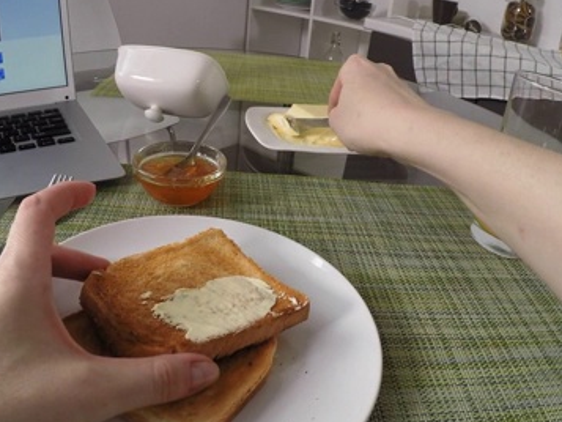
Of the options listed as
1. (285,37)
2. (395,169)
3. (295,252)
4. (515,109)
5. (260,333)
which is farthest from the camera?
(285,37)

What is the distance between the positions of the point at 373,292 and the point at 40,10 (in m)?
0.75

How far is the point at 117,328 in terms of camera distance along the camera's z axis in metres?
0.50

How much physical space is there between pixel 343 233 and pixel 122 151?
0.41m

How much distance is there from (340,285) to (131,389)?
29 cm

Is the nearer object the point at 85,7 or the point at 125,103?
the point at 125,103

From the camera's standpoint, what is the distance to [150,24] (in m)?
2.93

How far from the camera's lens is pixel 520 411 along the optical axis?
53 centimetres

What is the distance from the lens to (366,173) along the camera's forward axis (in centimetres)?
94

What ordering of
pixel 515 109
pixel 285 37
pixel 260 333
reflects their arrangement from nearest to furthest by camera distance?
1. pixel 260 333
2. pixel 515 109
3. pixel 285 37

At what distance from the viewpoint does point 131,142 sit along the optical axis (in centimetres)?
98

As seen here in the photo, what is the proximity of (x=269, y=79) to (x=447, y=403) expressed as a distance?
0.95 metres

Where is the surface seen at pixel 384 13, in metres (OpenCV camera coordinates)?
(0.50, -0.97, 2.95)

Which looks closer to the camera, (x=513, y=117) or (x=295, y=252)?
(x=295, y=252)

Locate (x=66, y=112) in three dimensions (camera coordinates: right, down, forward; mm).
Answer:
(-381, -176, 984)

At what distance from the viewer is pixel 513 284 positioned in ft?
2.33

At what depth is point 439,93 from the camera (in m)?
1.45

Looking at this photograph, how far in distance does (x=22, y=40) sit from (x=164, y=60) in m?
0.28

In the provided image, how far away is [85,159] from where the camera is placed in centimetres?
83

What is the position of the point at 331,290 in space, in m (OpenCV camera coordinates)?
(0.05, 0.08, 0.62)

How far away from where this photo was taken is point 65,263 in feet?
1.78

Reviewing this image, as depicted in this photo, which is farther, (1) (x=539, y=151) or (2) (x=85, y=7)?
(2) (x=85, y=7)

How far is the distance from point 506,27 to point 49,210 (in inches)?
91.5
